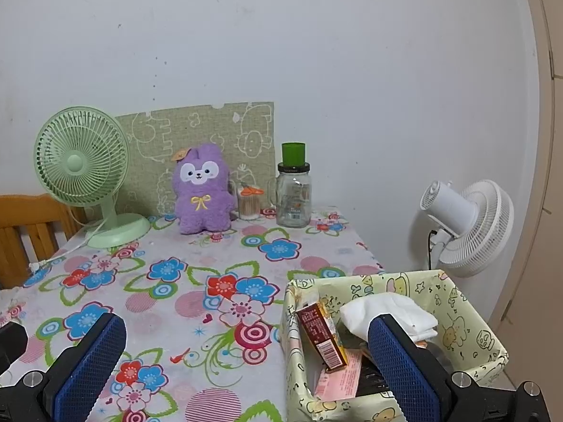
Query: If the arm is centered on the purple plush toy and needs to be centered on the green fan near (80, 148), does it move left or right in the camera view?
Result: Left.
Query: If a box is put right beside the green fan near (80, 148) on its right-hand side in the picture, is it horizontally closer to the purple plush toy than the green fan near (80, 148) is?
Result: Yes.
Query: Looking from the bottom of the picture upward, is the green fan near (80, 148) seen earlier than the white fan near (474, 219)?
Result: No.
